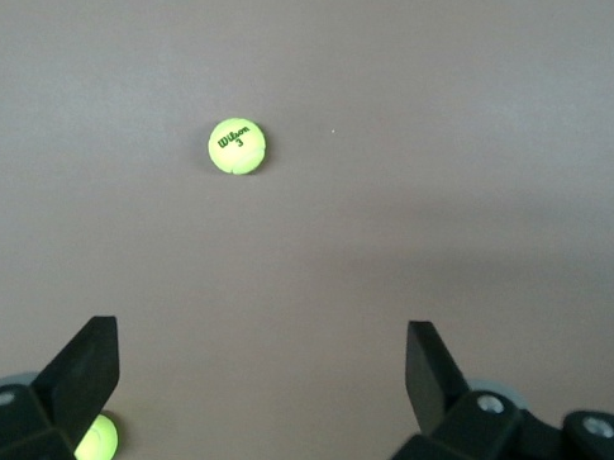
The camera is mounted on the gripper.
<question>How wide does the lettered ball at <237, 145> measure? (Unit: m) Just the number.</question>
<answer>0.069</answer>
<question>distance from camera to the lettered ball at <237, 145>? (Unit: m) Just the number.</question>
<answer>0.574</answer>
